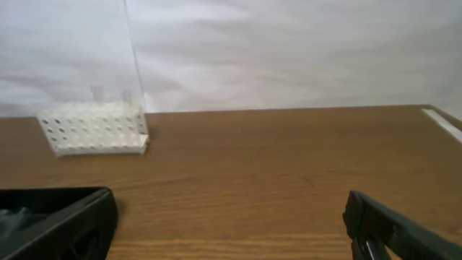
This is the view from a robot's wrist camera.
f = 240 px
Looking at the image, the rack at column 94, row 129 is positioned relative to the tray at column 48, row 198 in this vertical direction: up.
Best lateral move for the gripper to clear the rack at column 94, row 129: right.
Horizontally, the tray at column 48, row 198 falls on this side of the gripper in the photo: left
